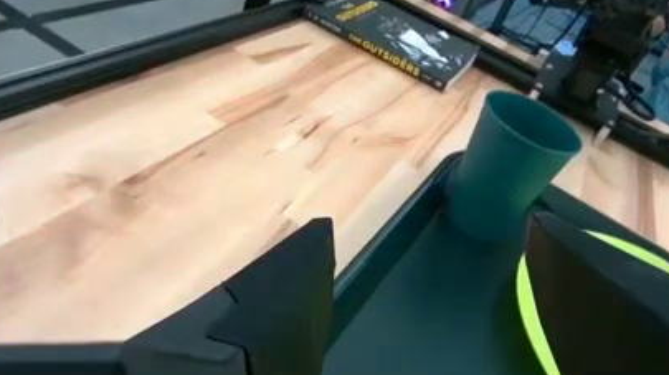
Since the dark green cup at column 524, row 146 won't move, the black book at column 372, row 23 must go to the right in the image to meet it.
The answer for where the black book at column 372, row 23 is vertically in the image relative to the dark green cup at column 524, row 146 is up.
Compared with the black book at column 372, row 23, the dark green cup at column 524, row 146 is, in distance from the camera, closer.
